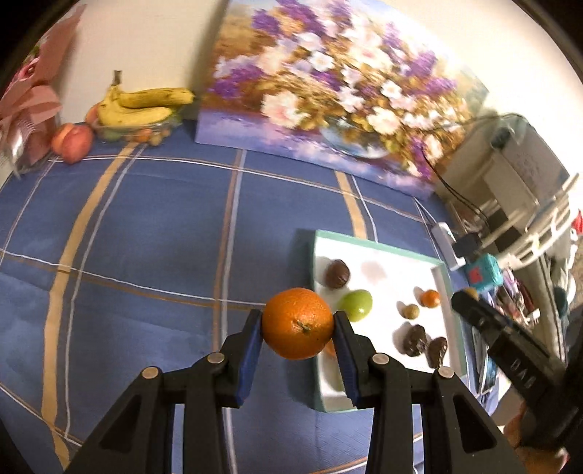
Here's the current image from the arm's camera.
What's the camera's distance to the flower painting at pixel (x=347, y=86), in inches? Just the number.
12.1
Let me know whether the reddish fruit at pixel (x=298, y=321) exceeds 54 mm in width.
Nope
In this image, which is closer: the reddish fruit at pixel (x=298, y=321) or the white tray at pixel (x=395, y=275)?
reddish fruit
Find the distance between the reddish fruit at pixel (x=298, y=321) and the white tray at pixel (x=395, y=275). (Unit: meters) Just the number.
0.301
